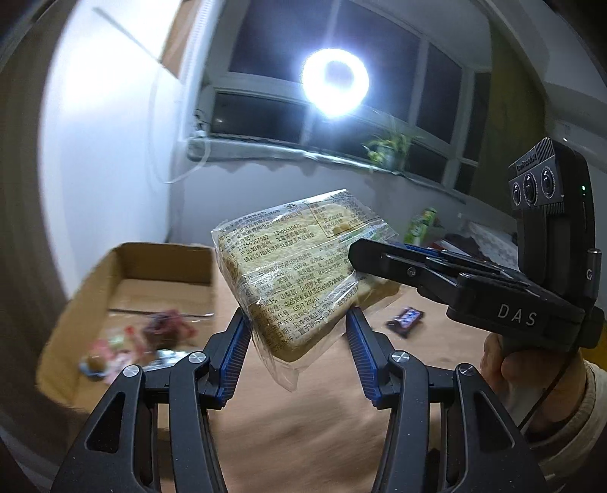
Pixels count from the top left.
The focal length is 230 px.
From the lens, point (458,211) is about 1.19m away.
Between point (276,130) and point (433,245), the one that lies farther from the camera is point (276,130).
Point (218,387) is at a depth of 0.07m.
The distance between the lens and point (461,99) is 1.55m.
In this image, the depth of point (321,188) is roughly 0.90m.
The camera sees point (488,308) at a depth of 0.06m.
